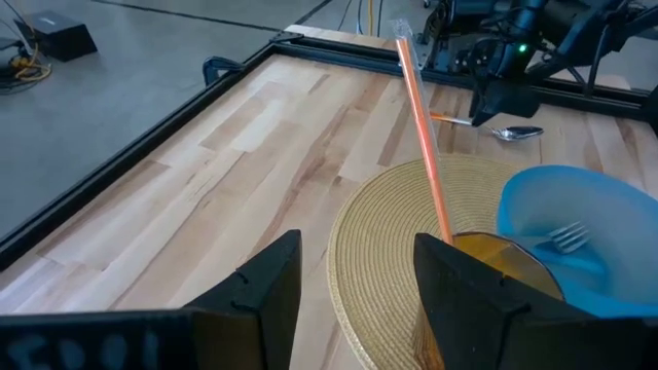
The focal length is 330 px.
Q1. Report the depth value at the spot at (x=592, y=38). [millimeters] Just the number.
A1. 369

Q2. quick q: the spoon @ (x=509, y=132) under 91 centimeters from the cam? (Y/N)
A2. Y

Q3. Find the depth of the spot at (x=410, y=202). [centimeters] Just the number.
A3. 42.4

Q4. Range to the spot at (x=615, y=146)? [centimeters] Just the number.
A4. 52.0

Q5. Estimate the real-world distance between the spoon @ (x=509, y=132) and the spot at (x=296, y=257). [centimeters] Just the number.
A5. 52.3

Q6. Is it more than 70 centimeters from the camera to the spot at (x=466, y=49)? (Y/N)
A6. N

